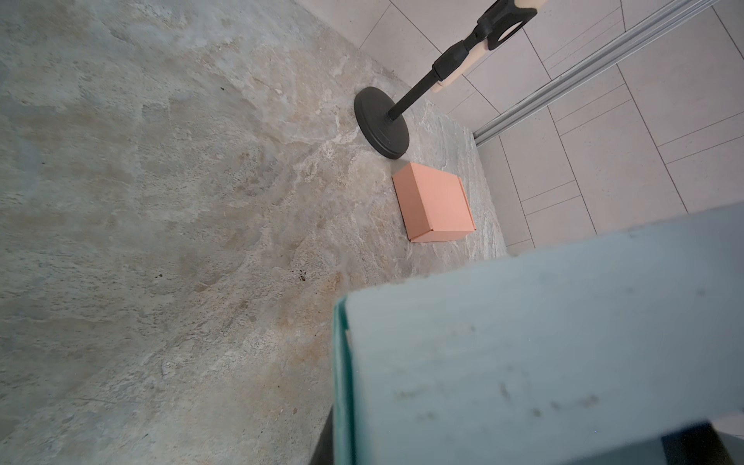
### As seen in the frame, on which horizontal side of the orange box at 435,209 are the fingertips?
left

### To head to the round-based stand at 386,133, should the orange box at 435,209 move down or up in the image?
up

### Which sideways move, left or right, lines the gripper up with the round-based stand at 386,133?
right

